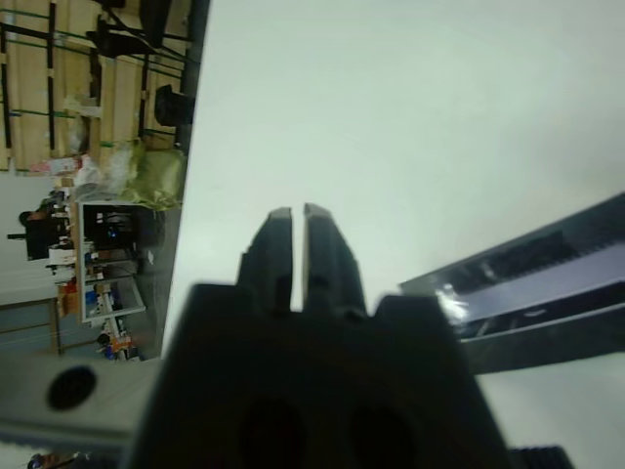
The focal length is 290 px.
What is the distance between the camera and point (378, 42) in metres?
0.20

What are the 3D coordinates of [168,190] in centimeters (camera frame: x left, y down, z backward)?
(88.6, -31.8, -201.0)

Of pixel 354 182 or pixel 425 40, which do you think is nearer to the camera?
pixel 425 40

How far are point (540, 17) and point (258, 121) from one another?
23.8 centimetres

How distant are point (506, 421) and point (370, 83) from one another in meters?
0.22

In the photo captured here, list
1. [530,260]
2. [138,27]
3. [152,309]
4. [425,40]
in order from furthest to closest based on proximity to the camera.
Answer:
[152,309] → [138,27] → [425,40] → [530,260]

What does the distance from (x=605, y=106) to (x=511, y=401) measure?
14.5cm

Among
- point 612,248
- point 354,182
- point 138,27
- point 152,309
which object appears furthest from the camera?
point 152,309

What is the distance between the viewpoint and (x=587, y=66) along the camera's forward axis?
118mm

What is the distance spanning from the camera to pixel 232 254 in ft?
1.21

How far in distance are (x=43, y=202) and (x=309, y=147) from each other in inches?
155.65

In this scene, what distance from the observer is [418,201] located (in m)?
0.18

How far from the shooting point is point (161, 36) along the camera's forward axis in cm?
160.5

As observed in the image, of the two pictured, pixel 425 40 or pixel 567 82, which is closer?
pixel 567 82

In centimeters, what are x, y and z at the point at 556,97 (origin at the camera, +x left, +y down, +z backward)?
(-11.9, -6.3, -12.8)

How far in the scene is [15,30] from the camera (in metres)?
1.65

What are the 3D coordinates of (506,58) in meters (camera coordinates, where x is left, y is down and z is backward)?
(-0.105, -0.089, -0.141)

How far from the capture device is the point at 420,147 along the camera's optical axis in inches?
6.97

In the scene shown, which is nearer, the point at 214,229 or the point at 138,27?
the point at 214,229

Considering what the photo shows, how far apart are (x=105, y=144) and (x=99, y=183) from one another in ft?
1.01

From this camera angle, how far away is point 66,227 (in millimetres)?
3078

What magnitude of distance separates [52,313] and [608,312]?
205.35 inches

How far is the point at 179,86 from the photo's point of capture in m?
2.07
